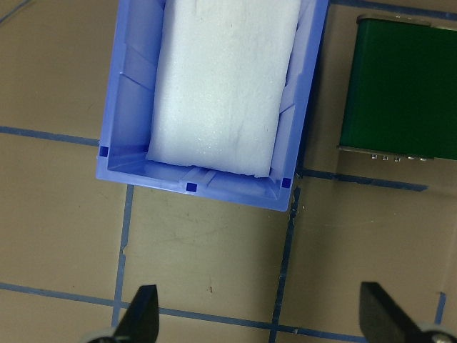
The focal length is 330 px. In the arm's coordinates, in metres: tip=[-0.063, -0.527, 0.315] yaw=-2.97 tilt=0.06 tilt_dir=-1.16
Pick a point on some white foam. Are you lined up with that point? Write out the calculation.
White foam: at (226, 50)
Going straight down, the gripper lands at: (244, 200)
Error right in the image ≈ -0.020 m
Error up in the image ≈ 0.201 m
Image right, in the arm's axes = (cos(yaw), sin(yaw)) = (cos(-2.97), sin(-2.97)) = (-0.985, -0.171)
Image up, in the arm's axes = (-sin(yaw), cos(yaw)) = (0.171, -0.985)
Move = error right · image right + error up · image up = -0.020 · (-0.985, -0.171) + 0.201 · (0.171, -0.985) = (0.054, -0.195) m
Goal = tip + move = (-0.063, -0.527) + (0.054, -0.195) = (-0.009, -0.722) m
Length of the move = √(0.054² + (-0.195)²) = 0.202 m
Lined up (within 0.02 m)? 0.202 ≥ 0.02, so no
